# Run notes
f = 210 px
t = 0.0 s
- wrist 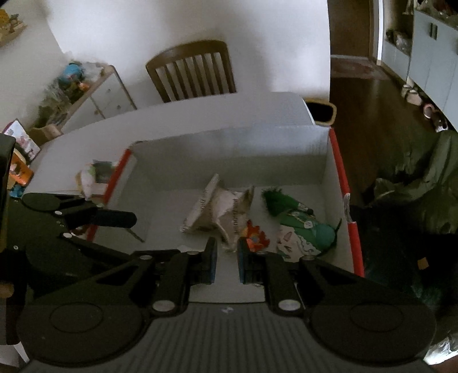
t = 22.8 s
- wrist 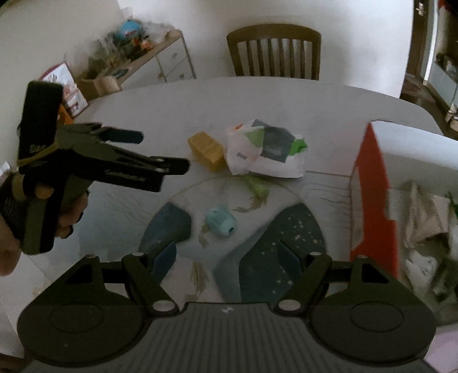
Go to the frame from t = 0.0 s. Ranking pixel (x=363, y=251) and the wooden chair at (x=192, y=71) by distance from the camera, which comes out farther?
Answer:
The wooden chair at (x=192, y=71)
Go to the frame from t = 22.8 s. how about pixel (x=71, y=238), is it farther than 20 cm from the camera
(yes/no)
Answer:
Yes
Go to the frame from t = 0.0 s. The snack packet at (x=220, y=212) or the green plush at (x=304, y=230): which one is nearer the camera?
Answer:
The green plush
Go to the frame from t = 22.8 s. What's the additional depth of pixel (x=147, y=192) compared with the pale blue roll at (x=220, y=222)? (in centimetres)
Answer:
7.9 cm
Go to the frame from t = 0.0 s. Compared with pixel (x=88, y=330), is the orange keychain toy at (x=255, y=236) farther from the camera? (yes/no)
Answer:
Yes
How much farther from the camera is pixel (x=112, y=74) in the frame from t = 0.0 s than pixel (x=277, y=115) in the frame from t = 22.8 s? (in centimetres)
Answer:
73.0 cm
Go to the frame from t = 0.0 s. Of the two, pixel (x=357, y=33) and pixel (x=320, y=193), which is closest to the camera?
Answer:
Pixel (x=320, y=193)
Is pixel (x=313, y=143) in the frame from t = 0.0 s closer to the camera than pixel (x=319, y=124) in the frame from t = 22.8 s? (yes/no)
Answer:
Yes
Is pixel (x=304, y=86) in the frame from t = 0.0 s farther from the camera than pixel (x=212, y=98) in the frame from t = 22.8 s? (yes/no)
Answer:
Yes
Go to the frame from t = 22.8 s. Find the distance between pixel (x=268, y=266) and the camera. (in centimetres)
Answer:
23.1 cm
